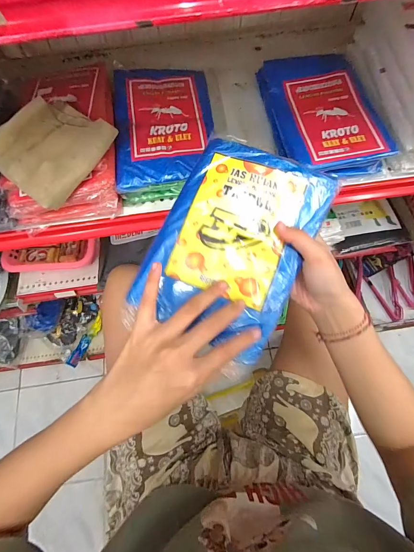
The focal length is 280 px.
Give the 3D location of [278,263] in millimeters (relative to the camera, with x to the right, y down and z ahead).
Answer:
(71, -14, 281)

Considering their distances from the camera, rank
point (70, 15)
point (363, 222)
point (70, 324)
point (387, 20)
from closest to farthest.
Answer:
point (70, 15)
point (387, 20)
point (363, 222)
point (70, 324)

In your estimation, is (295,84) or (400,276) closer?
(295,84)

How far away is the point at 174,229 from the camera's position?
0.292 meters

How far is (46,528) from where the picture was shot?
94.7 centimetres

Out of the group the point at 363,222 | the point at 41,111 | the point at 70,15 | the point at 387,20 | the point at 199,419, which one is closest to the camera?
the point at 70,15

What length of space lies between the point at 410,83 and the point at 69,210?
0.452 m

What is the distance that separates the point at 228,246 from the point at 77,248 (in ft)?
1.617

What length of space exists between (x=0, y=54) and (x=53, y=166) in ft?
1.437

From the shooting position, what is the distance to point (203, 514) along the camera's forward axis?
28.2cm

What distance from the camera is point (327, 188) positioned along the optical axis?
28.1 centimetres

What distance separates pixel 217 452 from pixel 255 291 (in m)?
0.317

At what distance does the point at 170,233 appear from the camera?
0.293 metres

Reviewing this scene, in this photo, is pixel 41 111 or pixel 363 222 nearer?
pixel 41 111

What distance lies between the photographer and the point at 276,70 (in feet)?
1.277

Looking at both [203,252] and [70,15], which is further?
[203,252]

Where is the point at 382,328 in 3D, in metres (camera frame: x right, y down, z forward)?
(0.591, 0.168, 0.977)

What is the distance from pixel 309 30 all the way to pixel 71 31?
1.684ft

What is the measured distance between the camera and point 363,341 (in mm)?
312

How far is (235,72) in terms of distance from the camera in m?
0.443

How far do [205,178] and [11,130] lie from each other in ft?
0.734

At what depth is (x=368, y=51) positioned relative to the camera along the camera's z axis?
0.378m

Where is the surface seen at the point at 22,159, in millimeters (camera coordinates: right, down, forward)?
(-196, -125, 290)
